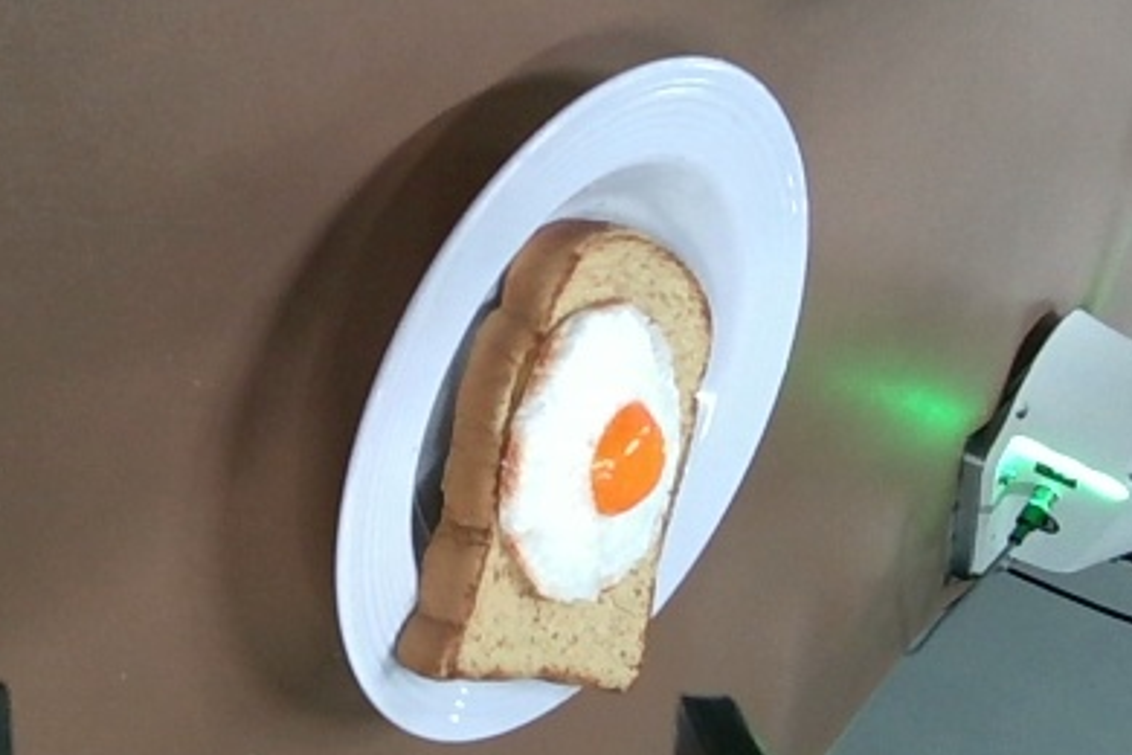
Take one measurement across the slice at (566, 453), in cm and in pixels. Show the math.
Physical size ≈ 13.6 cm
Edge pixels: (512, 678), (622, 227)
Size in the image = √((622 - 512)² + (678 - 227)²) = 464 px
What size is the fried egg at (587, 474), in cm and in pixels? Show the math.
Physical size ≈ 8.9 cm
Edge pixels: (560, 598), (625, 303)
Size in the image = √((625 - 560)² + (598 - 303)²) = 302 px
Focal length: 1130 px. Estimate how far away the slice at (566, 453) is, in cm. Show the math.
Distance from the camera = focal length · physical size / size in the image = 1130 · 13.6 / 464 = 33.1 cm
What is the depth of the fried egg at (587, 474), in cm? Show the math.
Distance from the camera = focal length · physical size / size in the image = 1130 · 8.9 / 302 = 33.3 cm
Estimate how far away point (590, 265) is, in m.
0.33
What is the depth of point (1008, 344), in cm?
75.7
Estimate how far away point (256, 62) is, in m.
0.25
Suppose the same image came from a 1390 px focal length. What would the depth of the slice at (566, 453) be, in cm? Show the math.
Distance from the camera = focal length · physical size / size in the image = 1390 · 13.6 / 464 = 40.7 cm
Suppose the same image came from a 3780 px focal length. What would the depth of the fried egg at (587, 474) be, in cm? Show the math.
Distance from the camera = focal length · physical size / size in the image = 3780 · 8.9 / 302 = 111.4 cm
